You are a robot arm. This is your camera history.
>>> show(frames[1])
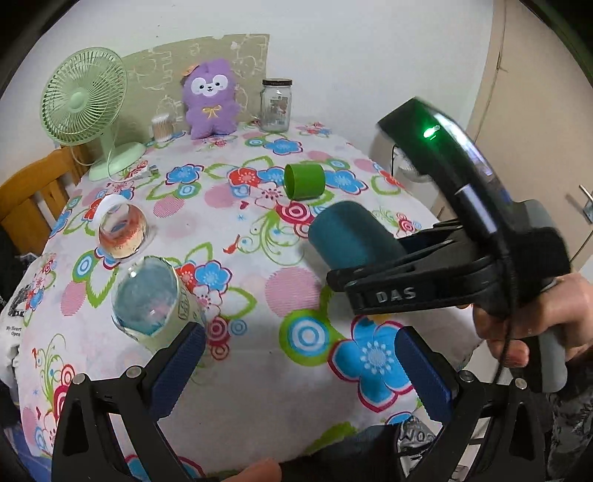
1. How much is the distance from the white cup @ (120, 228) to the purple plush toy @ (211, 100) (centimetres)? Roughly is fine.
37 centimetres
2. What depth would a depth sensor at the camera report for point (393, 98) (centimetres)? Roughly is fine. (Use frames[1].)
66 centimetres
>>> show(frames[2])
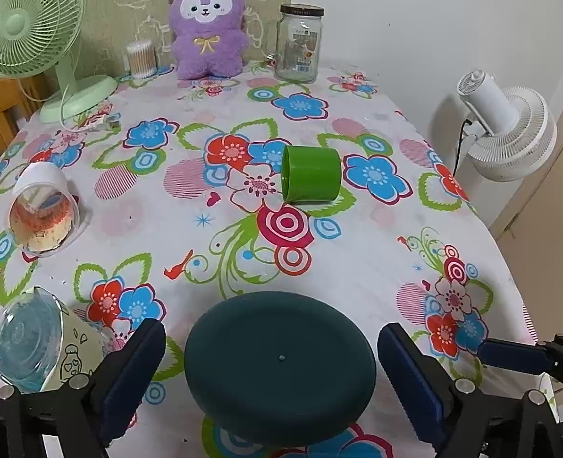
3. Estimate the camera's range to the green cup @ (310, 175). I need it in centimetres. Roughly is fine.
24 centimetres
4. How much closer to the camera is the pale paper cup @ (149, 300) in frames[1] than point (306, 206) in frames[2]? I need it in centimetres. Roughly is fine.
14 centimetres
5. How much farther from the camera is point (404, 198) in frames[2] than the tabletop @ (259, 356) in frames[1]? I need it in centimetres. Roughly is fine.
11 centimetres
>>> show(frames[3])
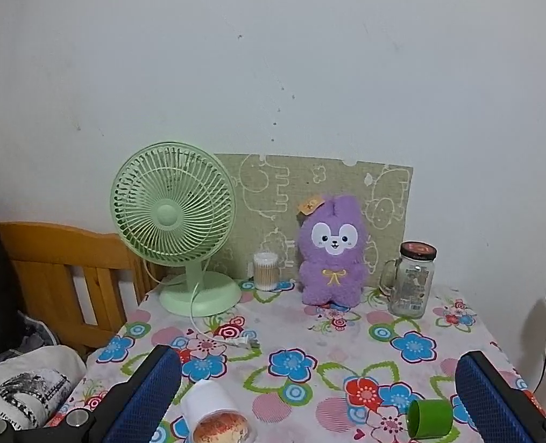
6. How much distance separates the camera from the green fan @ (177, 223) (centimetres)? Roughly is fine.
51 centimetres
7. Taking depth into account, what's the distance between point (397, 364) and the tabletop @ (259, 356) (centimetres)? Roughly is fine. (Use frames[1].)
13 centimetres
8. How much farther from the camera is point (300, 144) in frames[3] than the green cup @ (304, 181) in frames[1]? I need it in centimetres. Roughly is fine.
38 centimetres
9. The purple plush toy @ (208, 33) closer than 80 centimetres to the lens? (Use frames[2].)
Yes
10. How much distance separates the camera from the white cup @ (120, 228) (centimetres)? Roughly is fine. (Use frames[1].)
26 centimetres
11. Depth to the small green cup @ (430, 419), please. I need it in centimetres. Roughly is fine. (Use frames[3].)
30 centimetres
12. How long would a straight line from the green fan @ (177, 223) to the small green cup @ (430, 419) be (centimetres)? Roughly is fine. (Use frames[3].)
45 centimetres
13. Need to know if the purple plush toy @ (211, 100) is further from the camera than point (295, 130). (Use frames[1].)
No
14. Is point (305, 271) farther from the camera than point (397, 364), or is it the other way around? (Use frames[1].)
Point (305, 271)
